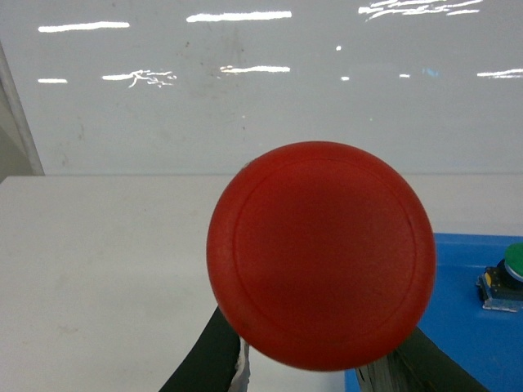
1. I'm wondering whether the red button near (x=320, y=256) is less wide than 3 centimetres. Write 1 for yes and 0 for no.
0
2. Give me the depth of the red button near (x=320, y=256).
Around 2.4 inches.
